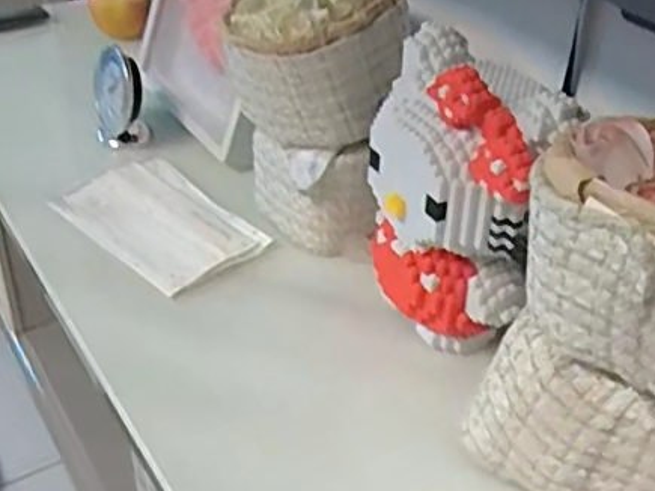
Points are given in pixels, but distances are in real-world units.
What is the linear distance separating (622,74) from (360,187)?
22.2cm

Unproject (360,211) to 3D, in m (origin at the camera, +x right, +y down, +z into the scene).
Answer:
(0.027, -0.028, 0.710)

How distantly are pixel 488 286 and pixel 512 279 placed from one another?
0.017 meters

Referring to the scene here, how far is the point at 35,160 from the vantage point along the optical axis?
4.190ft

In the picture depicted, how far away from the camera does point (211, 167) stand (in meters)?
0.839

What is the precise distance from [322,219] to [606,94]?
0.817ft

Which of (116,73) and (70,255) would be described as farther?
(116,73)

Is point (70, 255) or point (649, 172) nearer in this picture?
point (649, 172)

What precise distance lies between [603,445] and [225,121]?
19.38 inches

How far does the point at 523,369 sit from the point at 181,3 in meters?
0.569

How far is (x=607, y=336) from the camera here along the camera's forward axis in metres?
0.443

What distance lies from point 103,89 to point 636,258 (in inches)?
23.40

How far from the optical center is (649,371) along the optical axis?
441mm

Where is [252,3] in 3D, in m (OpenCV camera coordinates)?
(-0.060, -0.193, 0.688)

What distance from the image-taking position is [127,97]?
85.6cm

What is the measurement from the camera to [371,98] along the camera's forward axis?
26.29 inches

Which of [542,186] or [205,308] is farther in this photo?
[205,308]

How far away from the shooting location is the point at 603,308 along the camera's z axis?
0.434 m

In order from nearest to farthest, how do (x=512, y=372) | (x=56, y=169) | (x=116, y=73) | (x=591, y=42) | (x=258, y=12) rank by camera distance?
1. (x=512, y=372)
2. (x=591, y=42)
3. (x=258, y=12)
4. (x=116, y=73)
5. (x=56, y=169)

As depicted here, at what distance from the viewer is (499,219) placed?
54.3cm

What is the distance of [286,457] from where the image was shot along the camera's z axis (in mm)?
545

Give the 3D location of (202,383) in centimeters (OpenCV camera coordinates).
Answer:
(-8.9, 9.8, 62.3)

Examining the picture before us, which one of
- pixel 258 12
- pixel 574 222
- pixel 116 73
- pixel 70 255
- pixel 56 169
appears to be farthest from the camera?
pixel 56 169
